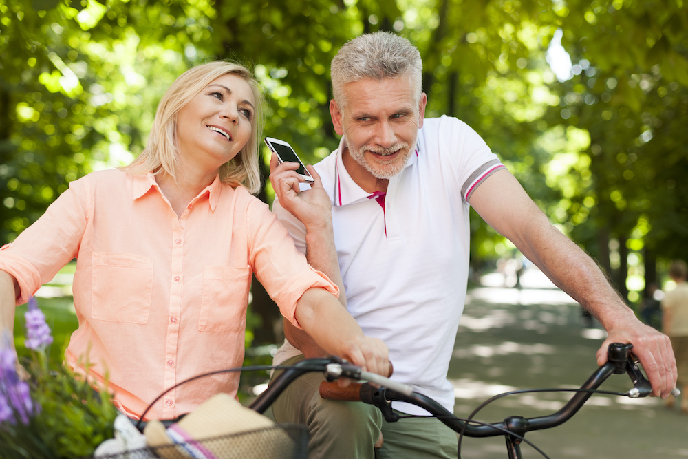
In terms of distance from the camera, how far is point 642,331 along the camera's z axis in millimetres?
1837

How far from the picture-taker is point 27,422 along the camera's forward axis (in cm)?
117

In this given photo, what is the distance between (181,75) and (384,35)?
0.82 meters

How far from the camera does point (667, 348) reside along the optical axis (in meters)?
1.79

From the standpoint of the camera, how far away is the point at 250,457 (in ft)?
4.01

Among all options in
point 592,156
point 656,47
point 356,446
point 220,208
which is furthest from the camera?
point 592,156

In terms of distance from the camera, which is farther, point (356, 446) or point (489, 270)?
point (489, 270)

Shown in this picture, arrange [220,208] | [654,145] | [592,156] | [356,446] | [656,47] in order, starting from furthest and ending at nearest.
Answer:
[592,156]
[654,145]
[656,47]
[220,208]
[356,446]

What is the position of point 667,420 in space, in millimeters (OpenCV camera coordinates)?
(3979, 2351, 7820)

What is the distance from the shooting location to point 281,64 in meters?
6.27

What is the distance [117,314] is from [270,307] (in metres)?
6.63

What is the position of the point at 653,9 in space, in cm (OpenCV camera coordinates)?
(244, -173, 501)

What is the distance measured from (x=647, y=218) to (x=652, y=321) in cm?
290

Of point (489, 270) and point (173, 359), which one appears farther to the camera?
point (489, 270)

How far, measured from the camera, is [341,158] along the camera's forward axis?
9.51 ft

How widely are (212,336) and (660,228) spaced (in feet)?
39.5

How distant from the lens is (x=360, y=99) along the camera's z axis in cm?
258

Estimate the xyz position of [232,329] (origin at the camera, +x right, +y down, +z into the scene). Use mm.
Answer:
(-398, 358, 2266)

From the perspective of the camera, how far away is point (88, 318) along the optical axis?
2.21 m

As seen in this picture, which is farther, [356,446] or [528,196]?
[528,196]

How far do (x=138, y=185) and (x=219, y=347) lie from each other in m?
0.66

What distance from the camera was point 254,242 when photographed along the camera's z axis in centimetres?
231

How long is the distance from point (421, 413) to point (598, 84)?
4.00 metres
